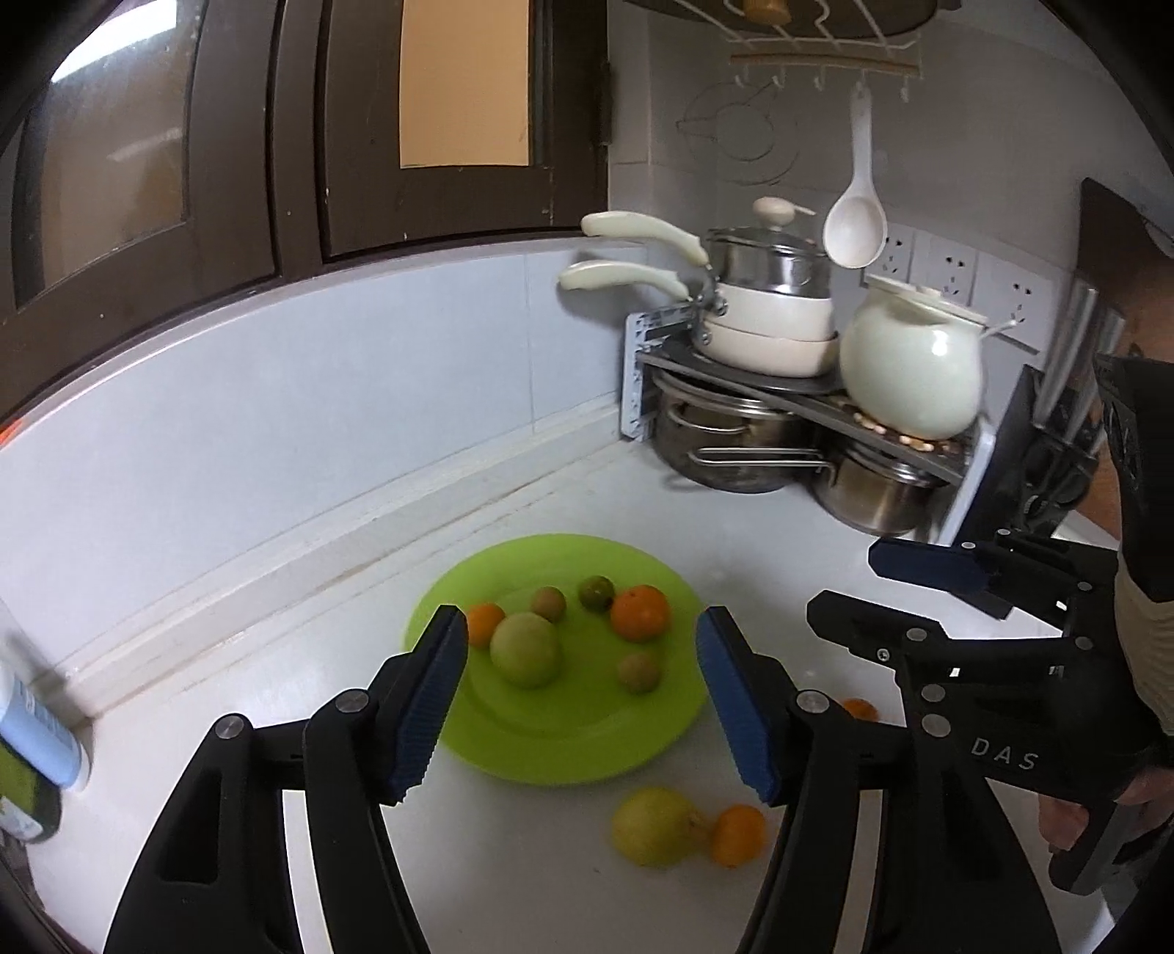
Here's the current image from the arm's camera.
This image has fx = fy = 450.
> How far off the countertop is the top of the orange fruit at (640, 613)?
4.1cm
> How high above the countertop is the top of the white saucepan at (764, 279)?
29.2cm
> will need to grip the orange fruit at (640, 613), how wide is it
4.3cm
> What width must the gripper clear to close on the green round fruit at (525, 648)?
4.6cm
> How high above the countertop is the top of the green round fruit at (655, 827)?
4.7cm
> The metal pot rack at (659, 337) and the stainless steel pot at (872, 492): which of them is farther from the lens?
the metal pot rack
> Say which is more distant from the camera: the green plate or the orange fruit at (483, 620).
the orange fruit
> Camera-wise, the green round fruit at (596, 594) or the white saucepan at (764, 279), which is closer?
the green round fruit
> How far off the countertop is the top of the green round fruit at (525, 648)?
4.7cm
